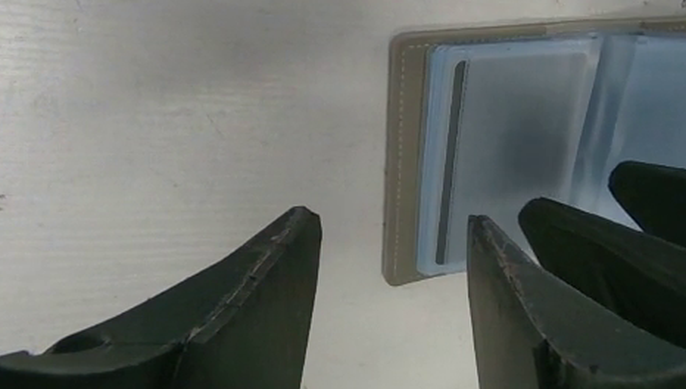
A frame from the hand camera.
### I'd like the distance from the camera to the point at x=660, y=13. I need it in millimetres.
That's 238 mm.

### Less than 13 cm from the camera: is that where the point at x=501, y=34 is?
no

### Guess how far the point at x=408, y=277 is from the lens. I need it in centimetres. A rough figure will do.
Close to 26 cm.

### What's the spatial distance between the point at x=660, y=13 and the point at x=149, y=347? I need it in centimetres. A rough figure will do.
I'd say 24 cm.

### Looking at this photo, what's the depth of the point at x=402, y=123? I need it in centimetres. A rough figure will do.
Roughly 23 cm.

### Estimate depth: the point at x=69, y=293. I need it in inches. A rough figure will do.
About 9 in.

